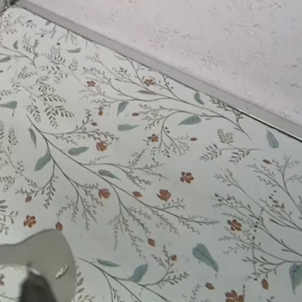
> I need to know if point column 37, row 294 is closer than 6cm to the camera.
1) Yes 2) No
2) No
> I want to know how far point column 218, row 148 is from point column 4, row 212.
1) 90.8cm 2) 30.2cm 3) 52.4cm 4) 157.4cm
2) 30.2cm
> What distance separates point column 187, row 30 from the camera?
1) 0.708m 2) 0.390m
1) 0.708m
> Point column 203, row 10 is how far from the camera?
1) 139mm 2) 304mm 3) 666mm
3) 666mm
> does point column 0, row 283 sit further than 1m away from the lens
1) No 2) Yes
1) No
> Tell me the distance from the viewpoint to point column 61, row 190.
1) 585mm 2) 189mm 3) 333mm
1) 585mm
